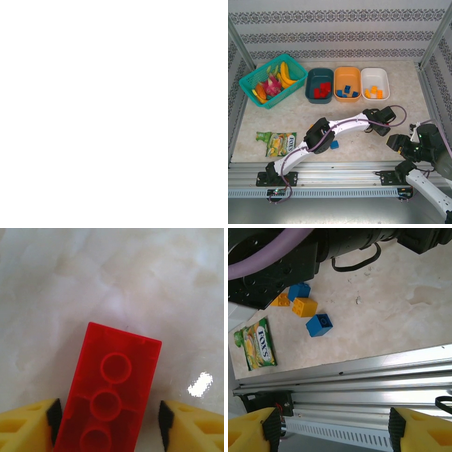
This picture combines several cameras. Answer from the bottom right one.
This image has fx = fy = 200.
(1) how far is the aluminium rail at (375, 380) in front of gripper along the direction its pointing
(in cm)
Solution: 22.9 centimetres
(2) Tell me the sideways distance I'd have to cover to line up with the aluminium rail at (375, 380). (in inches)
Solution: Right 2.9 inches
